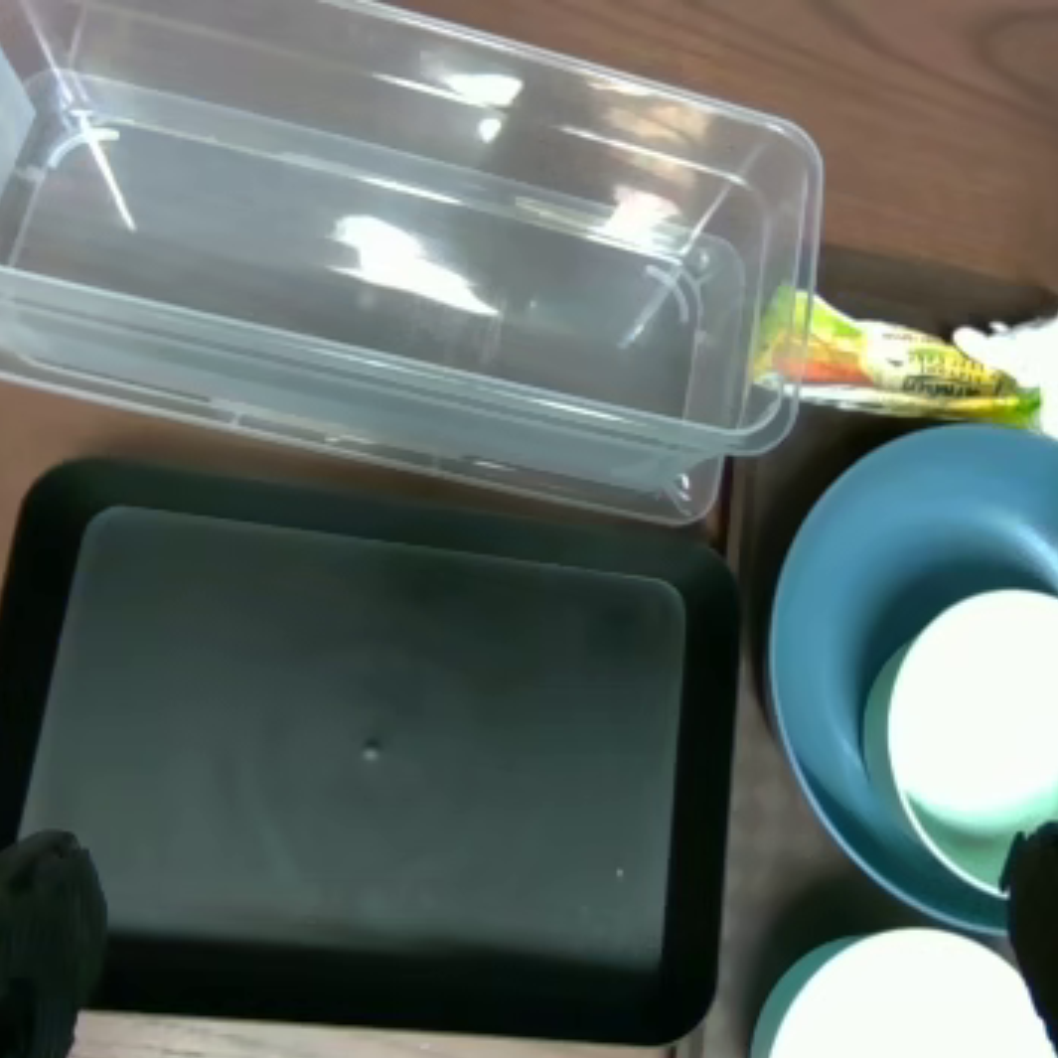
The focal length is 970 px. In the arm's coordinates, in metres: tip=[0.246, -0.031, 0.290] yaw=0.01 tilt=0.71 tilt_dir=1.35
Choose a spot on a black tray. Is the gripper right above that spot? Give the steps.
Black tray: at (356, 710)
Going straight down, the gripper lands at: (396, 793)
Error right in the picture: about -0.017 m
Error up in the picture: about 0.031 m
Picture right, in the arm's axes = (cos(yaw), sin(yaw)) = (cos(0.01), sin(0.01)) = (1.000, 0.010)
Picture up, in the arm's axes = (-sin(yaw), cos(yaw)) = (-0.010, 1.000)
Move = error right * picture right + error up * picture up = -0.017 * (1.000, 0.010) + 0.031 * (-0.010, 1.000) = (-0.017, 0.031) m
Goal = tip + move = (0.246, -0.031) + (-0.017, 0.031) = (0.229, 0.000) m
Distance to move = sqrt((-0.017)^2 + 0.031^2) = 0.035 m
Lined up (within 0.02 m)? 0.035 >= 0.02, so no
